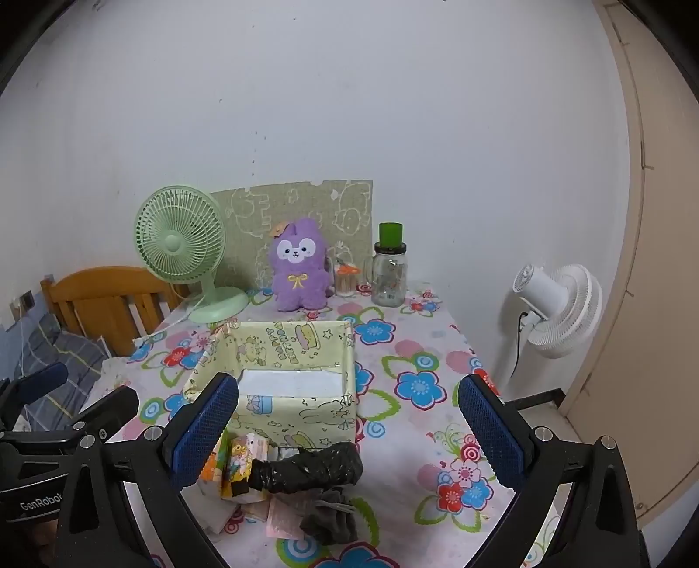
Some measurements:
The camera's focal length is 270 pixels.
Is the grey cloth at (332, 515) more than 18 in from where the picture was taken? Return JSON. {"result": false}
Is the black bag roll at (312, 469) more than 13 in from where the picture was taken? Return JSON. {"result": false}
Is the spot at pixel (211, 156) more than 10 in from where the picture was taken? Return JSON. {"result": true}
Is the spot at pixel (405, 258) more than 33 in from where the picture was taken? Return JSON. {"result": false}
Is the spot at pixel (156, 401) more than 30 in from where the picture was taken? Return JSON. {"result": false}
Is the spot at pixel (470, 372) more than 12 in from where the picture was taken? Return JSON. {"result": true}
